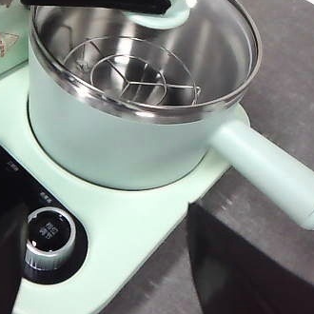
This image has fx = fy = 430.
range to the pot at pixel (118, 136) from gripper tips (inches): 5
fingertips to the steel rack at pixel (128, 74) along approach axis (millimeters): 234
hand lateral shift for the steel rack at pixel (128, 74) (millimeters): right: 17
